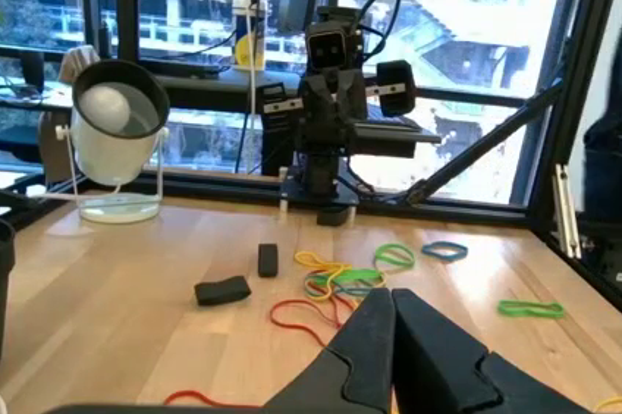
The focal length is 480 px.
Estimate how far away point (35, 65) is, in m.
2.11
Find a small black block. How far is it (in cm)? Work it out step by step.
Location: (222, 291)
Endpoints: (195, 296), (249, 286)
Apparent size = sqrt((249 - 195)**2 + (296 - 286)**2) = 55 px
Physical size ~ 5.3 cm
Distance from the camera = focal length * physical size / apparent size = 480 * 5.3 / 55 = 46.3 cm
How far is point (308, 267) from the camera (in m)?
0.56
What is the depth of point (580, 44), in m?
0.67
